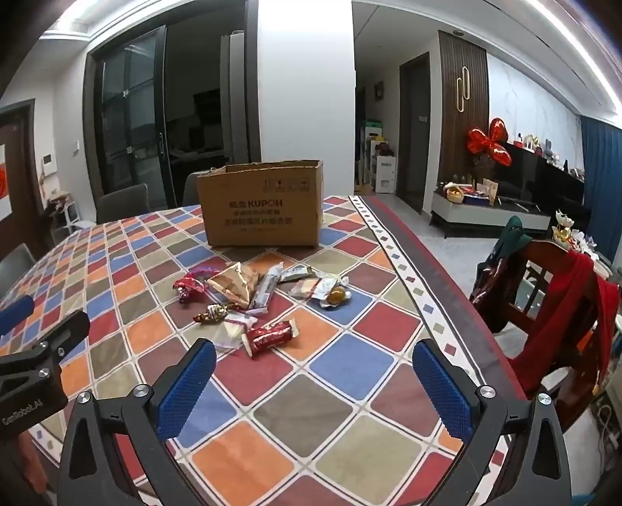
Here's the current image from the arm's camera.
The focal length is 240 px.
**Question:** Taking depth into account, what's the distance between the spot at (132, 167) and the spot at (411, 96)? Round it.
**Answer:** About 3.34 m apart.

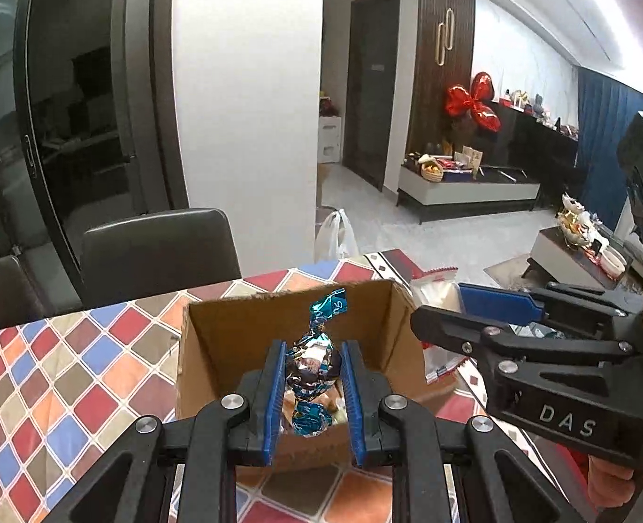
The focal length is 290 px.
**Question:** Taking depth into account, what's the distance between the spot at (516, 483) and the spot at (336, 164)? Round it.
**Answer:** About 3.63 m apart.

